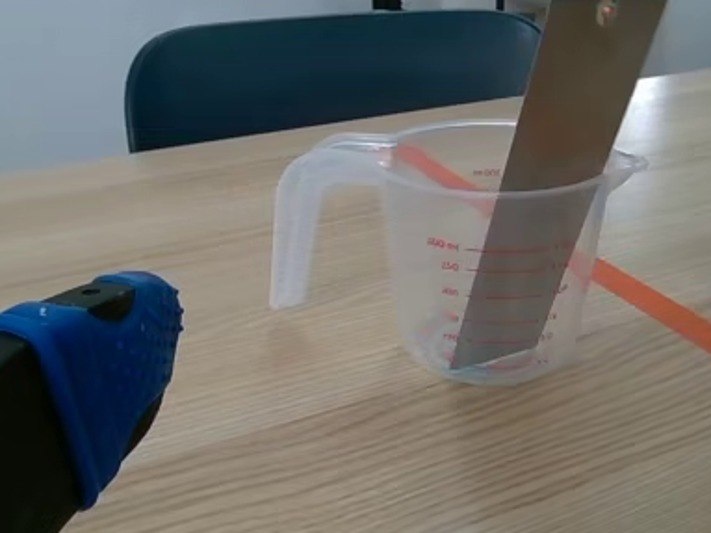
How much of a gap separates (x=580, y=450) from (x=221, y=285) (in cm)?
20.9

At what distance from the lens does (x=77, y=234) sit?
460 millimetres

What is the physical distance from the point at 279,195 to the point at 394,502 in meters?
0.132

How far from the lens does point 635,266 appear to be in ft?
1.249

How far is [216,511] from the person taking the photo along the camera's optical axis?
9.27 inches

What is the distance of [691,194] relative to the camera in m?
0.473

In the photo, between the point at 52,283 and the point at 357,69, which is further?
the point at 357,69

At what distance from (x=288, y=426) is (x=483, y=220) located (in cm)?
10.7

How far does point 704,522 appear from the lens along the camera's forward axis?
0.216 metres

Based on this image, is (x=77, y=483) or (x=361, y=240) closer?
(x=77, y=483)

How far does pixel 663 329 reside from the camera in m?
0.322

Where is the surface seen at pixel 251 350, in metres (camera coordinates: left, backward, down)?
(0.046, -0.326, 0.037)

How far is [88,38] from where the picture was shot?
1.413 m

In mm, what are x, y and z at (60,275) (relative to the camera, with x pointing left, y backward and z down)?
(160, -407, 6)

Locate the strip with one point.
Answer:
[555,175]

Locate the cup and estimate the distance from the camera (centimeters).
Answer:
[518, 257], 25.0 centimeters

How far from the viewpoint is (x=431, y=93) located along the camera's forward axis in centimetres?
76.7

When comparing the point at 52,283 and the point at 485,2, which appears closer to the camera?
the point at 52,283

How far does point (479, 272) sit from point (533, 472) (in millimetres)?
72
